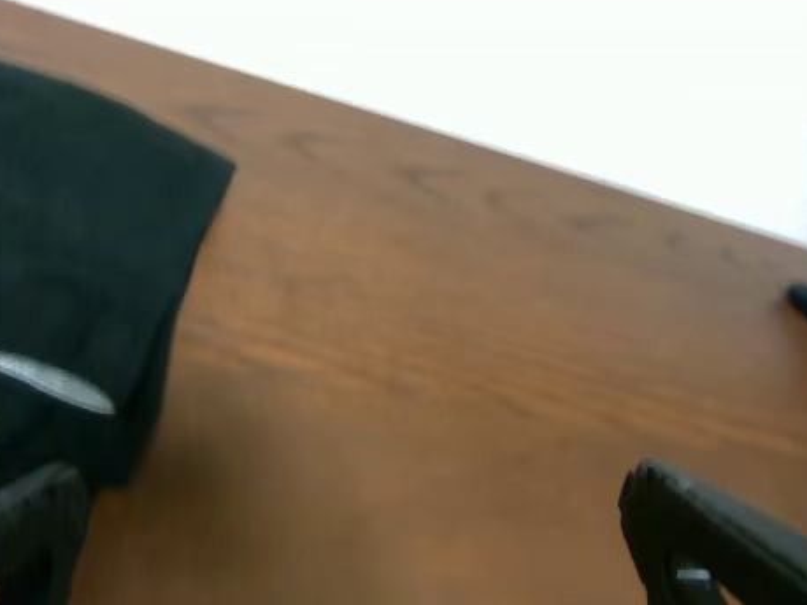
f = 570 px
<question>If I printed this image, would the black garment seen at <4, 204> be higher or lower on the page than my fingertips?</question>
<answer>higher</answer>
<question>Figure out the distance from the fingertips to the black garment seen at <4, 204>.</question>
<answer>0.264 meters</answer>
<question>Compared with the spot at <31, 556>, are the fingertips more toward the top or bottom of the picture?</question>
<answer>top</answer>
